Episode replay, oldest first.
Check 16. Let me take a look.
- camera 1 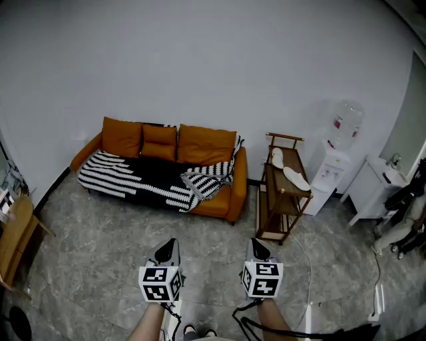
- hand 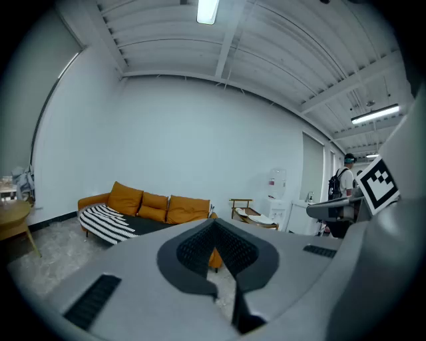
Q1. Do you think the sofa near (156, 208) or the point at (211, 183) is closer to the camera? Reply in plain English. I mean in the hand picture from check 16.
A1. Going with the sofa near (156, 208).

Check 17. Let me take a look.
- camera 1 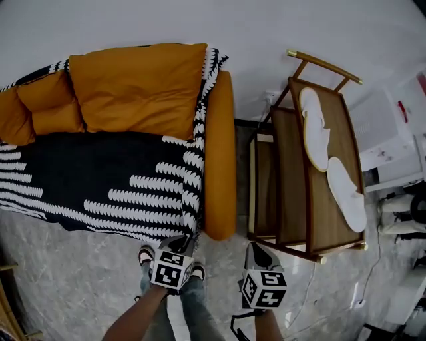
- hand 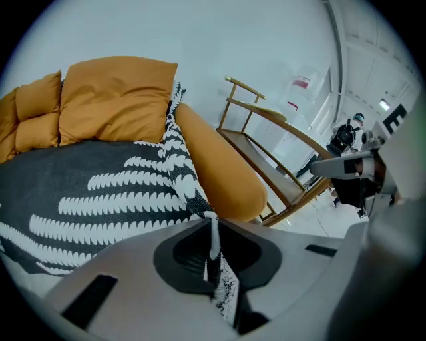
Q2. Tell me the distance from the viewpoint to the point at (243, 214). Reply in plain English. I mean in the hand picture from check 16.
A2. The camera is 1.1 m from the point at (243, 214).

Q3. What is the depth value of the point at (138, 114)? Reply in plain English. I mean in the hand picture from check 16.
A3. It's about 1.3 m away.

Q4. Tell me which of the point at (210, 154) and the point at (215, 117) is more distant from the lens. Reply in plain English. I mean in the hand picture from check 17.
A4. the point at (215, 117)

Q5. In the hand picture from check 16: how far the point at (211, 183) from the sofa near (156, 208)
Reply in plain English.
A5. Approximately 0.8 m.

